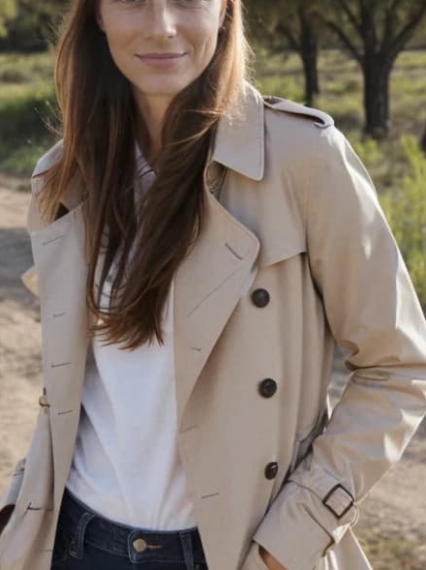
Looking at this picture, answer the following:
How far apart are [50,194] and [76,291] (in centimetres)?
21

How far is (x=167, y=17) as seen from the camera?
2.08 metres

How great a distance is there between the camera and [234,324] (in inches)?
77.9

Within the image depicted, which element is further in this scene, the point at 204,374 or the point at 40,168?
the point at 40,168

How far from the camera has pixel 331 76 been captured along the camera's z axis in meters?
37.9

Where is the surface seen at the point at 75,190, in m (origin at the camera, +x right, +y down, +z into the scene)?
(-0.23, -0.16, 2.25)

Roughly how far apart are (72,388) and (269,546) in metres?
0.41

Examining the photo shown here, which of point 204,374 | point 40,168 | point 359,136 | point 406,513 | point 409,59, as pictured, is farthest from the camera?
point 409,59

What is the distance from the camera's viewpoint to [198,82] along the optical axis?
2145 millimetres

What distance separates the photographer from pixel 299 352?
78.7 inches

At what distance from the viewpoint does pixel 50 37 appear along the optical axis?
166 inches

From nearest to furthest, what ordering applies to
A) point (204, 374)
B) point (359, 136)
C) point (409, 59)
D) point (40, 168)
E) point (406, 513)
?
point (204, 374) < point (40, 168) < point (406, 513) < point (359, 136) < point (409, 59)

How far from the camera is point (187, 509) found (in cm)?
198

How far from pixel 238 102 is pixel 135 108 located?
233 mm

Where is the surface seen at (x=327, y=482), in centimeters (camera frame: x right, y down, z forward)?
(17, 29, 196)

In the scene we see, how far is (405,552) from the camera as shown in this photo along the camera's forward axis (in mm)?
5091

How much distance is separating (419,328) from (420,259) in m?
6.60

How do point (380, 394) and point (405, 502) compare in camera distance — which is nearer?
point (380, 394)

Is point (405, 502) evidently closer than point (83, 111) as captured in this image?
No

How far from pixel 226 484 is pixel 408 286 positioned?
0.43m

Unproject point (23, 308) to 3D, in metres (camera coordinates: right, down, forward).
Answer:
(-1.32, 0.16, 9.35)

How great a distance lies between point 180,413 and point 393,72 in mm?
38034

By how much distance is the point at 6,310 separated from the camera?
9308 mm
